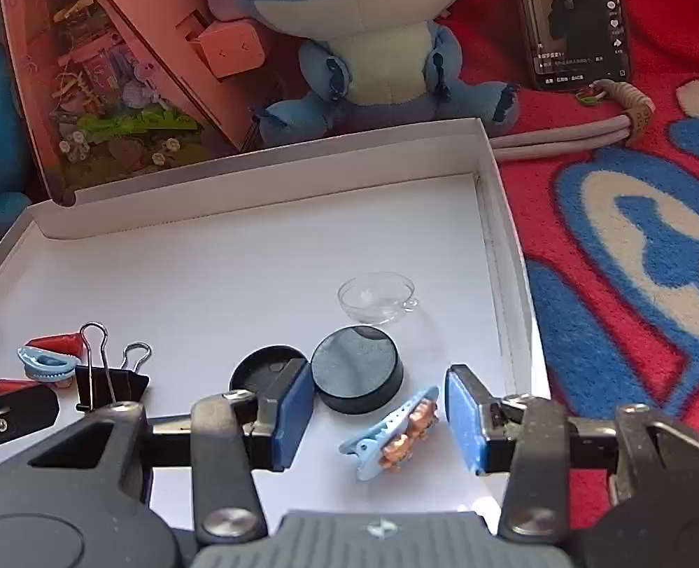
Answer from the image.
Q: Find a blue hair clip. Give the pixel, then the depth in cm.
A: <391, 435>, 16.2 cm
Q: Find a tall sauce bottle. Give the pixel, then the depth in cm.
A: I can't tell, because I don't see any tall sauce bottle.
